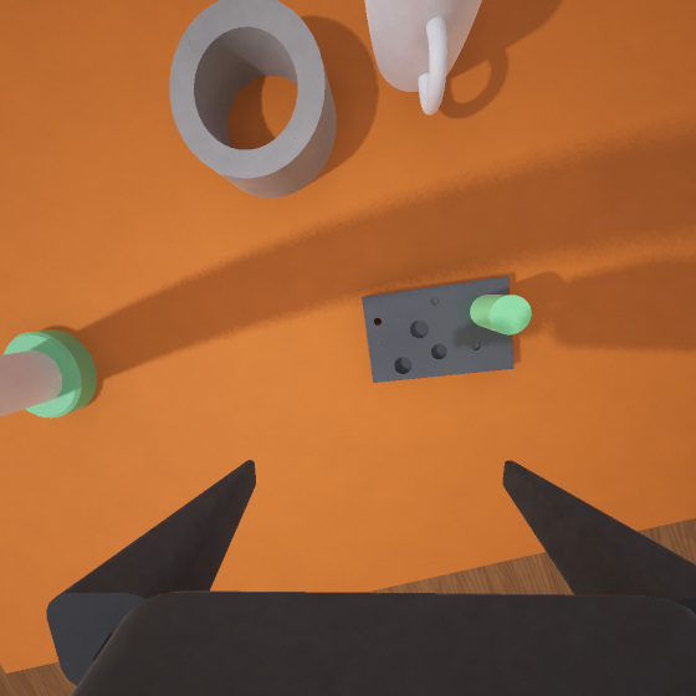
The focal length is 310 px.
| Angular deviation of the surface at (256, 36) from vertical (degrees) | 0 |
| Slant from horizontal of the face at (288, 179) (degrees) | 90 |
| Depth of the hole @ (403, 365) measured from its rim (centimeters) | 0.9 |
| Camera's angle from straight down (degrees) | 12 |
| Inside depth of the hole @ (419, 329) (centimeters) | 0.7 |
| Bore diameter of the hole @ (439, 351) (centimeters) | 1.3 |
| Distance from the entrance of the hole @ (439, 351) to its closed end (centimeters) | 0.7 |
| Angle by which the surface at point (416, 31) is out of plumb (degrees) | 1 |
